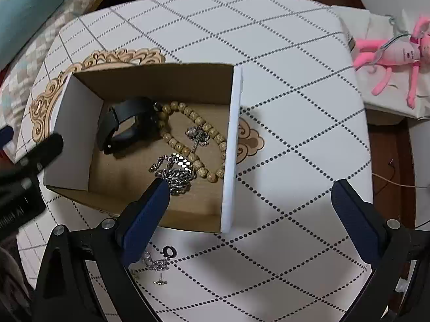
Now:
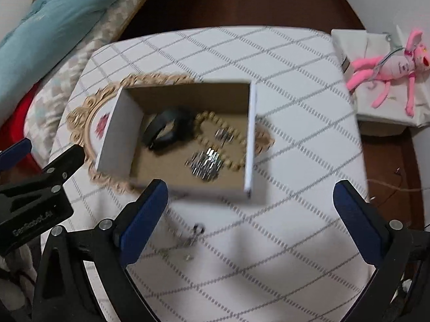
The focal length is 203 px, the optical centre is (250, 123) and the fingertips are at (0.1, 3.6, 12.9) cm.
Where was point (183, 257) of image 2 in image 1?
[155, 280]
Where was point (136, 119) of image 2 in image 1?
[92, 112]
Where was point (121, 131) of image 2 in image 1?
[72, 130]
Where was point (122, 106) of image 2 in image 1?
[72, 98]
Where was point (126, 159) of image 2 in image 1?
[82, 162]
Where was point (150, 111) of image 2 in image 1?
[108, 101]
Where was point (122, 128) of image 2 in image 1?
[74, 123]
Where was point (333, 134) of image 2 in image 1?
[338, 136]
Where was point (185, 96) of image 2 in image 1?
[149, 82]
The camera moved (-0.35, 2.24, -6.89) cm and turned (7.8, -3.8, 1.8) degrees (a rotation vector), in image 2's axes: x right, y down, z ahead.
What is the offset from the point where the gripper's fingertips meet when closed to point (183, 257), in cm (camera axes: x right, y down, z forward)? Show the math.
In image 1: (155, 280)
Lens distortion: too large to triangulate
Estimated depth ≈ 19.7 cm
Right of the camera ≈ -8.1 cm
Down from the camera ≈ 16.3 cm
Offset = (right, down, depth) − fingertips = (-8.1, 16.3, 19.7) − (0.1, 3.6, 12.9) = (-8.2, 12.7, 6.8) cm
Between the fingers? no
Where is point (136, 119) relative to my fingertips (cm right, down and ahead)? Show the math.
In image 1: (92, 112)
Lens distortion: too large to triangulate
Estimated depth ≈ 26.2 cm
Right of the camera ≈ -16.7 cm
Down from the camera ≈ -0.5 cm
Offset = (right, down, depth) − fingertips = (-16.7, -0.5, 26.2) − (0.1, 3.6, 12.9) = (-16.8, -4.1, 13.3) cm
Between the fingers? no
